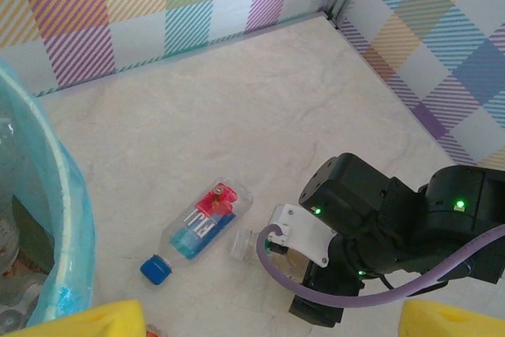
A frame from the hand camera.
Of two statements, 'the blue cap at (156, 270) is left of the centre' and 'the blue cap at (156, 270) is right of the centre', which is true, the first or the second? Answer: the first
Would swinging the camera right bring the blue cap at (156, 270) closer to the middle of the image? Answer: no
